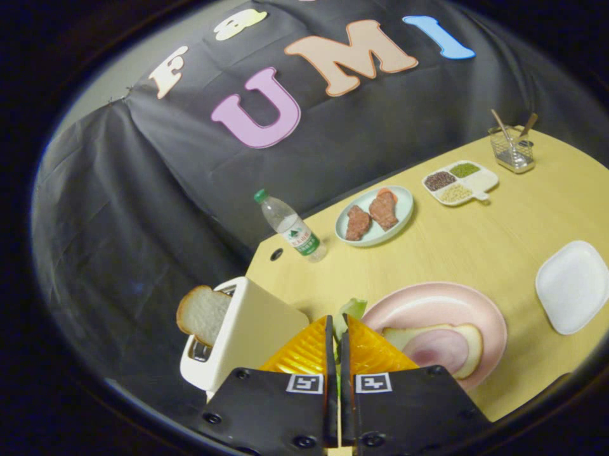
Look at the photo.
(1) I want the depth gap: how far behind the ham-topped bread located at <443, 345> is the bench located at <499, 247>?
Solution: The bench located at <499, 247> sits 5.4 cm further back.
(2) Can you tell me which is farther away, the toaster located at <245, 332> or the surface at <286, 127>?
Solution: I think the surface at <286, 127>.
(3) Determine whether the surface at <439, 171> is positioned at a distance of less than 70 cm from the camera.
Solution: Yes.
